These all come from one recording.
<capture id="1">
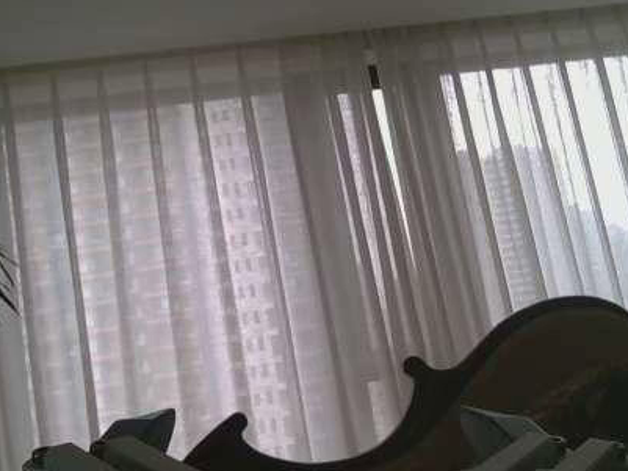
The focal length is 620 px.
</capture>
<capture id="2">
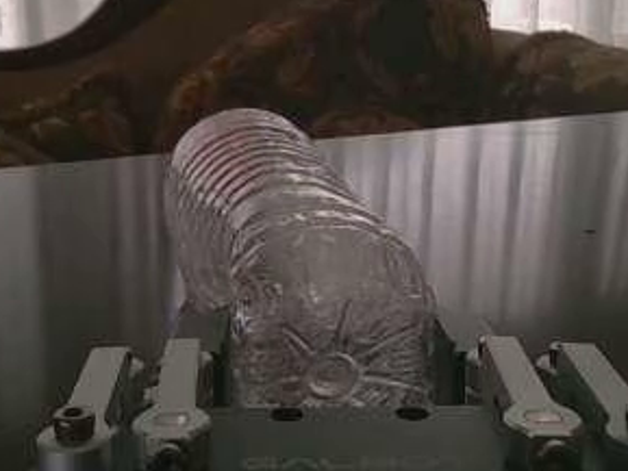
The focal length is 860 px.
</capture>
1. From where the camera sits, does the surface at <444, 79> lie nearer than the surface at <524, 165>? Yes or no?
No
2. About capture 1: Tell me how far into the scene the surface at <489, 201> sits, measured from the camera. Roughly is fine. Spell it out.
Two hundred sixty-four centimetres
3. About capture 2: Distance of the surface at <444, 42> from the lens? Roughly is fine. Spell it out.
One hundred sixty-two centimetres
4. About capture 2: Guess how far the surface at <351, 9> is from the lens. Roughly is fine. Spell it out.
One hundred fifty-seven centimetres
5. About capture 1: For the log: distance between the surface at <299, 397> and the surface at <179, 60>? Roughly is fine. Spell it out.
One hundred forty-six centimetres
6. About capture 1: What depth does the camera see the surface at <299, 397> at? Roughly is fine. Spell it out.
Two hundred thirty-three centimetres
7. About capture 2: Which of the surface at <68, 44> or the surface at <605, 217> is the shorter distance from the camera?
The surface at <605, 217>
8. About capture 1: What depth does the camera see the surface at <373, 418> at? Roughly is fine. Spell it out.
Two hundred thirty-five centimetres
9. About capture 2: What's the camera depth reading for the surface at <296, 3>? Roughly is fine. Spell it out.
One hundred sixty-four centimetres
